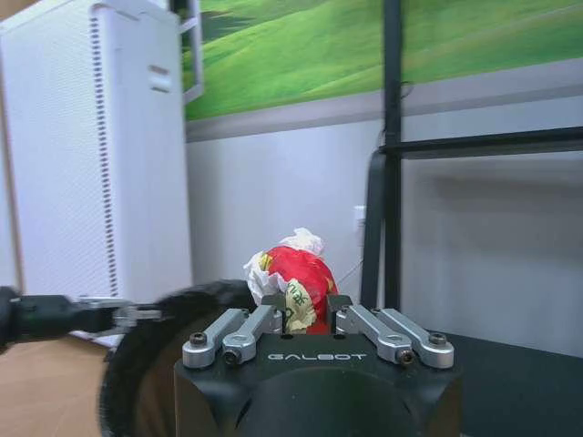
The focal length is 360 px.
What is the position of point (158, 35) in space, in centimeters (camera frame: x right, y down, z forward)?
(-39.4, -56.9, 108.1)

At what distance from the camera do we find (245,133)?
1306mm

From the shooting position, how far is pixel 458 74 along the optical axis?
3.085ft

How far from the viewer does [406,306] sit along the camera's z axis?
3.508 ft

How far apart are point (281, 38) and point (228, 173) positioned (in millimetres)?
510

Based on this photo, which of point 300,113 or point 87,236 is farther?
point 300,113

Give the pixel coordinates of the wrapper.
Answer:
(293, 281)

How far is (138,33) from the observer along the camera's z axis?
1019 millimetres

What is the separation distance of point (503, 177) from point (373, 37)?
0.540 meters

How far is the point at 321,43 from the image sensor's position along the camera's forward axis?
3.688 feet

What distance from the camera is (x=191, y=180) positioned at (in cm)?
146.8

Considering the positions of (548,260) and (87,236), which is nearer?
(548,260)

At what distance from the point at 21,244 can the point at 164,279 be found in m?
0.576

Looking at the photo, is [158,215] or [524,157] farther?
[158,215]

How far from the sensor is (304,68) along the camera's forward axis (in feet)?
3.814

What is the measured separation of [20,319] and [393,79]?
2.944ft

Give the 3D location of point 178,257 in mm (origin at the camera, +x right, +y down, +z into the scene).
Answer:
(-361, 118, 1181)

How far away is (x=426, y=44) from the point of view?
971 millimetres
